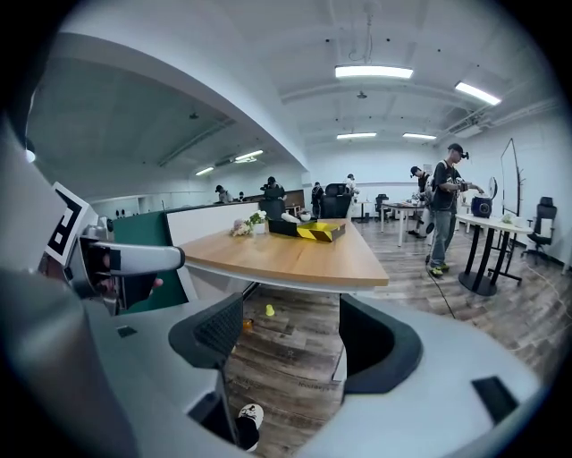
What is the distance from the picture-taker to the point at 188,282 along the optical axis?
0.675m

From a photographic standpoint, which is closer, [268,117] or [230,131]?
[268,117]

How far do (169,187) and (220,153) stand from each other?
256.6 cm

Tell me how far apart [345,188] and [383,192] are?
3.827 m

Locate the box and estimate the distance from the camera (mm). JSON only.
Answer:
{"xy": [288, 227], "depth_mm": 752}

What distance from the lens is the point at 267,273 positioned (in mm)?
390

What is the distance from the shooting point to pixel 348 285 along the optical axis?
12.81 inches

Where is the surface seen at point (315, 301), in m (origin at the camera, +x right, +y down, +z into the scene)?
(0.272, 0.693, 1.171)

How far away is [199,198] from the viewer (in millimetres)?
5397

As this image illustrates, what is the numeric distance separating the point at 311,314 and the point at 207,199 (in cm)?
619.7

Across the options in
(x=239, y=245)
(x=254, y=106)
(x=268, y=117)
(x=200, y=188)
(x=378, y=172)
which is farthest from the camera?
(x=200, y=188)

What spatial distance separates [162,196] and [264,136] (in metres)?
5.045

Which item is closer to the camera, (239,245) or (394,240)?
(239,245)

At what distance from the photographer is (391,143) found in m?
3.737

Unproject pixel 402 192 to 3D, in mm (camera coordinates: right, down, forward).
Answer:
(4245, -1311, 3999)

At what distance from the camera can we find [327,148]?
462.3 centimetres

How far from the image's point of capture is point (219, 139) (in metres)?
3.657

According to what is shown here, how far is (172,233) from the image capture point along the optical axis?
643mm
